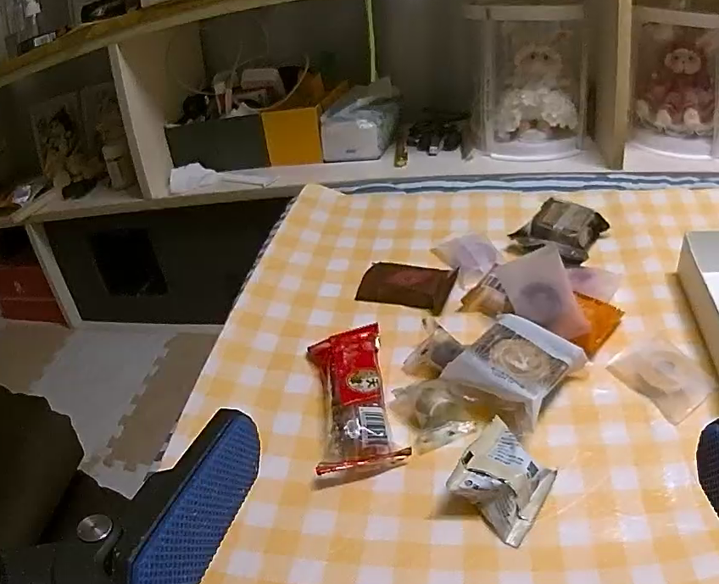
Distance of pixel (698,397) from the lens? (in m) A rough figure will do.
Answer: 0.36
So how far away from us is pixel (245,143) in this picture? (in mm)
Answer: 799
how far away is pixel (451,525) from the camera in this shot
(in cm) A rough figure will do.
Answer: 32
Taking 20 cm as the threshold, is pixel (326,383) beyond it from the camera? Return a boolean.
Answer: True
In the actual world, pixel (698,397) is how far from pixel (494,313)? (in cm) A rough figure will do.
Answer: 19
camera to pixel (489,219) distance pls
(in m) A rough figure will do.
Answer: 0.58
